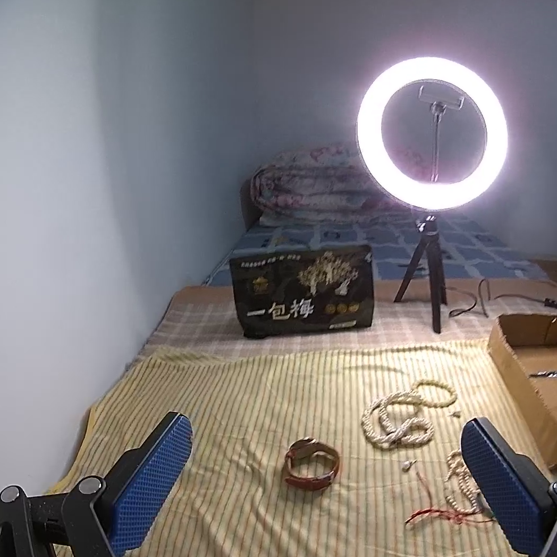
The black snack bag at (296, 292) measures 14 cm across.
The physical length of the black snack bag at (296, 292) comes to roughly 23 cm.
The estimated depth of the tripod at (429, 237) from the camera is 54 cm.
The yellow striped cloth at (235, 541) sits 26 cm from the camera.
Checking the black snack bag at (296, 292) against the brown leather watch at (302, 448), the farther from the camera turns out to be the black snack bag.
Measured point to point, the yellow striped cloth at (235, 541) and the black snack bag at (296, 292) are 39 cm apart.
